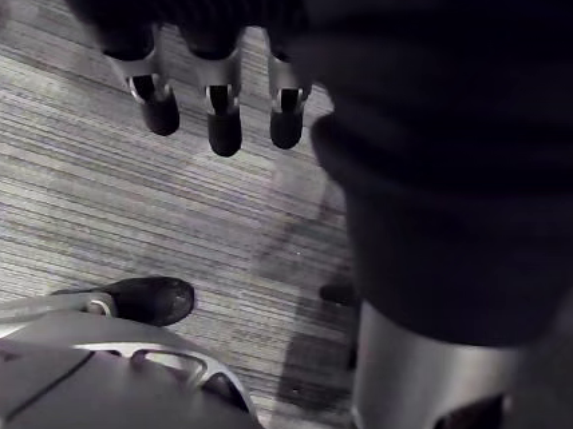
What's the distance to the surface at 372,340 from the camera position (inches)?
The distance from the camera to the surface at 372,340 is 3.2 inches.
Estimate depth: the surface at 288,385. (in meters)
The surface at 288,385 is at a depth of 0.590 meters.
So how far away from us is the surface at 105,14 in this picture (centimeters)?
The range from the camera to the surface at 105,14 is 8.2 centimeters.
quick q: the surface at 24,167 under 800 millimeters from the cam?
yes
